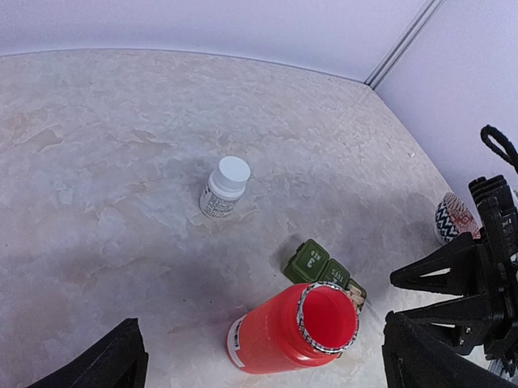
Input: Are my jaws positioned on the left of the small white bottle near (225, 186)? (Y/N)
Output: N
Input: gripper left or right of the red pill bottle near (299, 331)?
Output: left
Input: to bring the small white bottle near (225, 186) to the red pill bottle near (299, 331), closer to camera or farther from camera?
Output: closer
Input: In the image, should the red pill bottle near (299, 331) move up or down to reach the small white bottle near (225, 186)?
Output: up
